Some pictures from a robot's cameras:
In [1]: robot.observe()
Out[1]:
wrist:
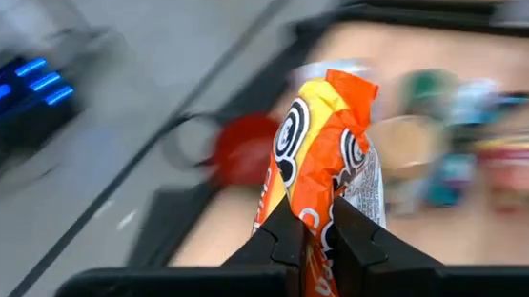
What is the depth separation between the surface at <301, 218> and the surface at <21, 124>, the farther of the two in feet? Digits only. 6
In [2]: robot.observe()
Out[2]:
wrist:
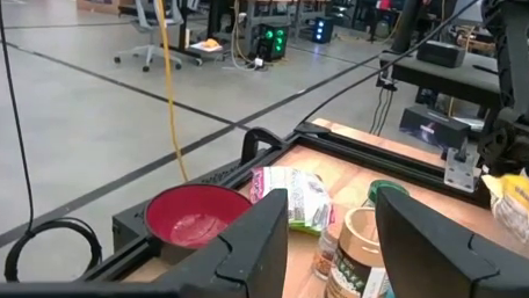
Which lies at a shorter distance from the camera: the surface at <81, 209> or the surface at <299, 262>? surface at <299, 262>
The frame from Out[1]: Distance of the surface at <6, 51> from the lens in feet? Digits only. 6
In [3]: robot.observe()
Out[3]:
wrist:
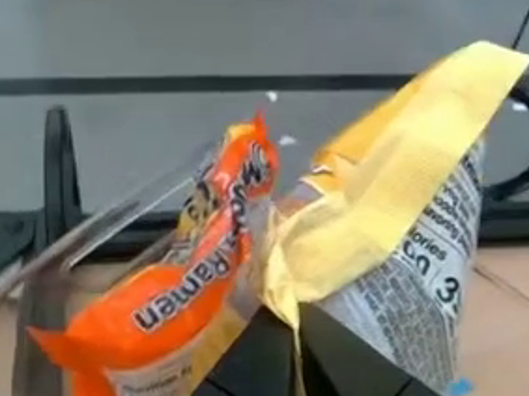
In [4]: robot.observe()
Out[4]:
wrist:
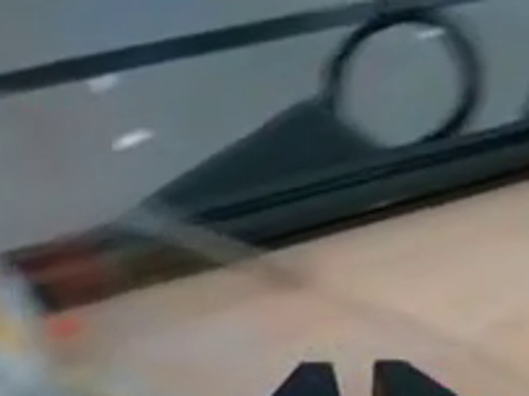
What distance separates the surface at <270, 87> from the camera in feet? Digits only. 6
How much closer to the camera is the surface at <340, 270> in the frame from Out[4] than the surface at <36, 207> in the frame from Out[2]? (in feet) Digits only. 5
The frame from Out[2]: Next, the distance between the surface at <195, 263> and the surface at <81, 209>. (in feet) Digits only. 6
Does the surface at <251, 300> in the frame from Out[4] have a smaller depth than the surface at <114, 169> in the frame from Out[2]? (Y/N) Y
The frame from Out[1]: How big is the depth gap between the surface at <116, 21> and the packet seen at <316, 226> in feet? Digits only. 9
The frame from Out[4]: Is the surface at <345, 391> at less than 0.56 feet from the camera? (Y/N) N
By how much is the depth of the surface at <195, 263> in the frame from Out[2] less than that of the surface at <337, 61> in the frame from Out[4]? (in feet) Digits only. 5
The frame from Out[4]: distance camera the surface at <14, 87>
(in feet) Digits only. 5
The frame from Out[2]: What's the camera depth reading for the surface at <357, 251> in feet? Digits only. 1
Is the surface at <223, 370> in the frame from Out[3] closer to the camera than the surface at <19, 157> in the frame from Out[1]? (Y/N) Y
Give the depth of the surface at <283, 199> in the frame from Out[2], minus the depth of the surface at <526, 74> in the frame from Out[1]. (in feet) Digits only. -1
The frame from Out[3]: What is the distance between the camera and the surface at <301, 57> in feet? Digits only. 6
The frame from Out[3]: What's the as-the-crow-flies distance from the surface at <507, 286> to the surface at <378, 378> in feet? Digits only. 1
